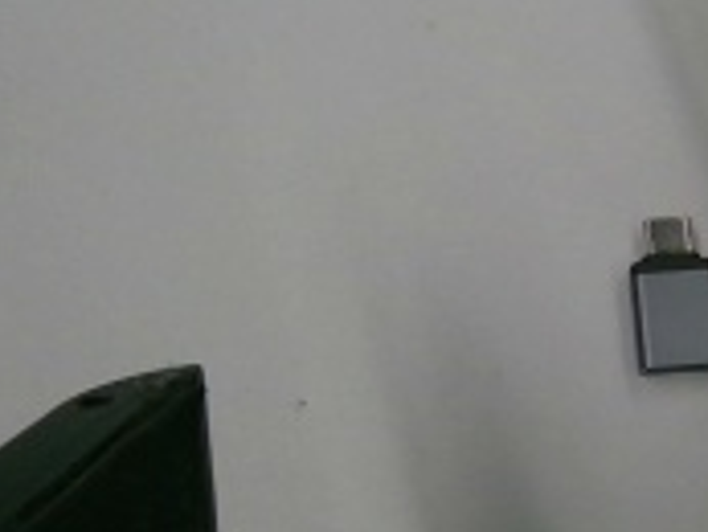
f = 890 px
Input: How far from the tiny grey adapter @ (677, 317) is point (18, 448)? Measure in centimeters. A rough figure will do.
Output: 10
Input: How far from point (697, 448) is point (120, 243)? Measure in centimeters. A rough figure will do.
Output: 11
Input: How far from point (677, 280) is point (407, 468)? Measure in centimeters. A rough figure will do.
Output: 6
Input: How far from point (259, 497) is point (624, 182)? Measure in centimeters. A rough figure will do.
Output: 8
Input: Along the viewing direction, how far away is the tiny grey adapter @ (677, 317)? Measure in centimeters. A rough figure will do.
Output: 14
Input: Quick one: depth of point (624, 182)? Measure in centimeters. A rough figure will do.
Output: 15
